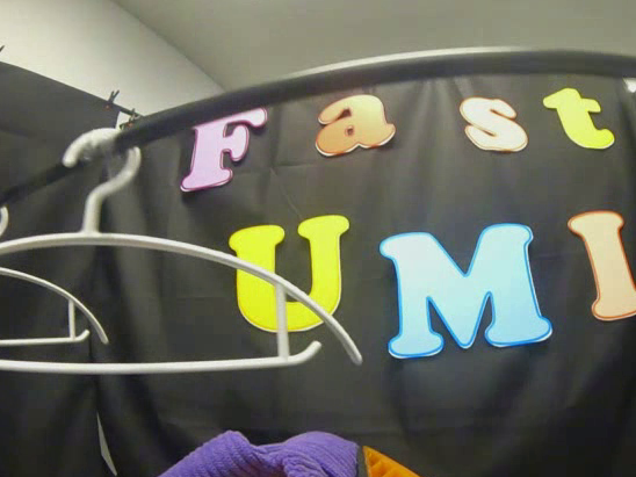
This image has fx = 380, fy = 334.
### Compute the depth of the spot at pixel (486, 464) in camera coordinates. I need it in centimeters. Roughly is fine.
about 55 cm

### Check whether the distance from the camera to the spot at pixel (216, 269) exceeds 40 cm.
yes

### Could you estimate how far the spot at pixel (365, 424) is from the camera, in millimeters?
about 662 mm

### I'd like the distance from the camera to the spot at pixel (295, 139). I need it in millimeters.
about 1066 mm

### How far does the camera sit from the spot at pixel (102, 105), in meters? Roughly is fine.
about 1.19 m

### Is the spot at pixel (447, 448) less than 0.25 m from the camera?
no

